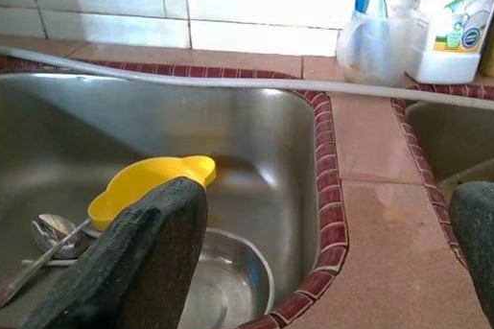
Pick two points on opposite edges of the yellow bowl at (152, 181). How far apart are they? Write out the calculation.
Real size ≈ 14.3 cm
Opposite edges: (88, 209), (209, 158)
Size in the image = √((209 - 88)² + (209 - 158)²) = 131 px
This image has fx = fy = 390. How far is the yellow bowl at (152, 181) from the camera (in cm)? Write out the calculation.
Depth = focal length × real size / size in the image = 390 × 14.3 / 131 = 42.6 cm
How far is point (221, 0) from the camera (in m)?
0.481
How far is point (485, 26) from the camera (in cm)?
42.0
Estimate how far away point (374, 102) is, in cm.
40.6
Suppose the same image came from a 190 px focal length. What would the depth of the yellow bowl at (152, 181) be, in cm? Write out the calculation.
Depth = focal length × real size / size in the image = 190 × 14.3 / 131 = 20.7 cm
